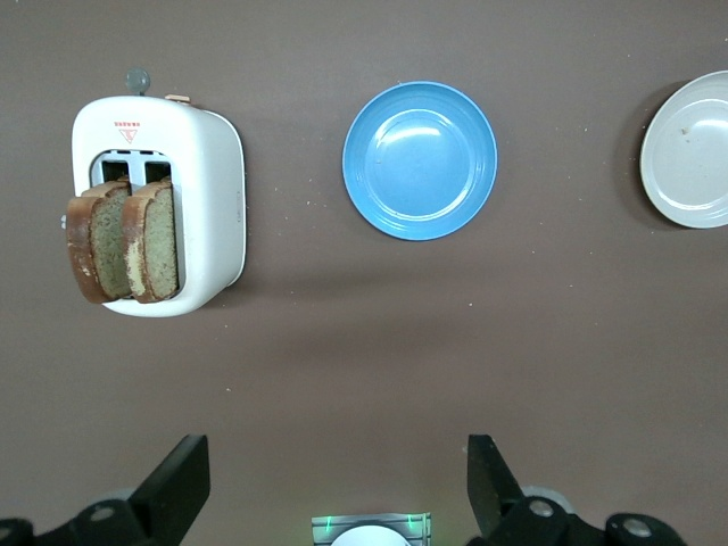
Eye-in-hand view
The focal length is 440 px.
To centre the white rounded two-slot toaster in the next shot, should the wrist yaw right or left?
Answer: left
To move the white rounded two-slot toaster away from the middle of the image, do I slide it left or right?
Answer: left
